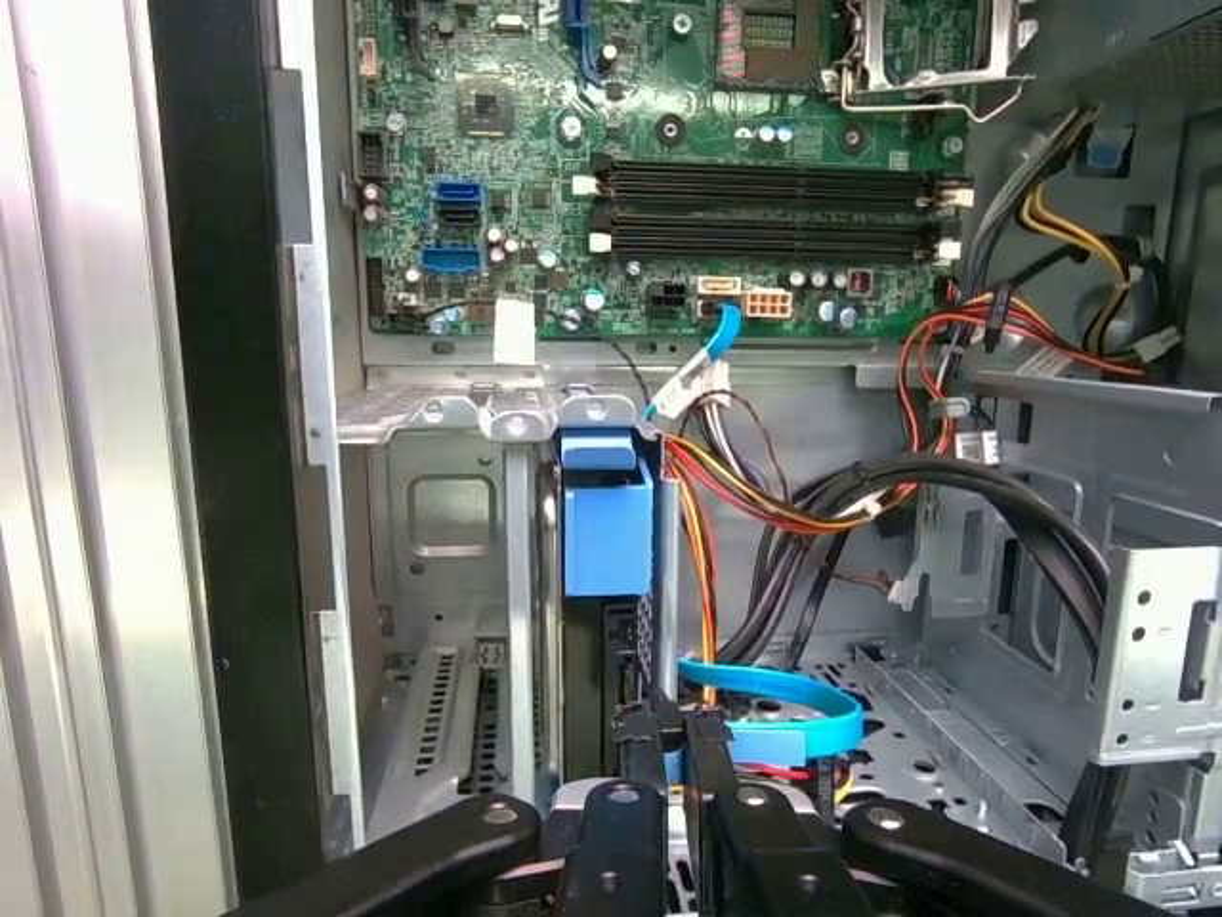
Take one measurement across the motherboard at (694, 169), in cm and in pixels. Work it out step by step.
Physical span ≈ 25.0 cm
Edge pixels: (356, 169), (961, 169)
Span in the image = 961 - 356 = 605 px
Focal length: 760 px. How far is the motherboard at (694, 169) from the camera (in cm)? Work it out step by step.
Distance from the camera = focal length × physical span / span in the image = 760 × 25.0 / 605 = 31.4 cm
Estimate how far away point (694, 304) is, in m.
0.316
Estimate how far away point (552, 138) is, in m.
0.301
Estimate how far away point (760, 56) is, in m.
0.303
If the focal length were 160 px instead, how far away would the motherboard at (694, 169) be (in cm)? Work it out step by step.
Distance from the camera = focal length × physical span / span in the image = 160 × 25.0 / 605 = 6.6 cm
